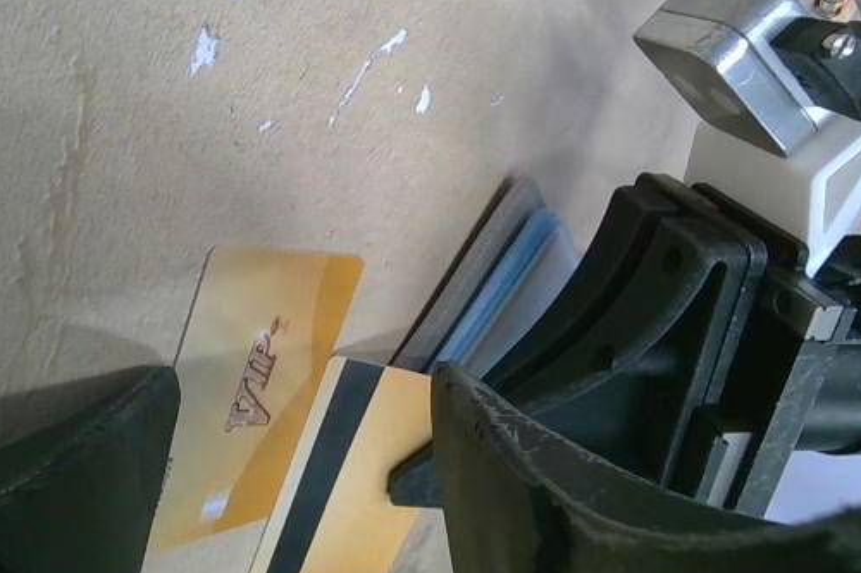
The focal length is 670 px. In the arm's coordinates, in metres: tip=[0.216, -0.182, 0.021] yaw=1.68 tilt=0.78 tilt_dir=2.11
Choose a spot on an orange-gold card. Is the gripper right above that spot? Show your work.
Orange-gold card: pixel (269, 308)
Spot straight below the gripper: (239, 332)
Error right in the image ≈ 0.009 m
Error up in the image ≈ 0.002 m
Image right, in the arm's axes = (cos(yaw), sin(yaw)) = (cos(1.68), sin(1.68)) = (-0.109, 0.994)
Image up, in the arm's axes = (-sin(yaw), cos(yaw)) = (-0.994, -0.109)
Move = error right × image right + error up × image up = 0.009 × (-0.109, 0.994) + 0.002 × (-0.994, -0.109) = (-0.003, 0.009) m
Target = tip + move = (0.216, -0.182) + (-0.003, 0.009) = (0.213, -0.173) m
Distance to move = √((-0.003)² + 0.009²) = 0.009 m
Lined up (within 0.02 m)? 0.009 < 0.02, so yes
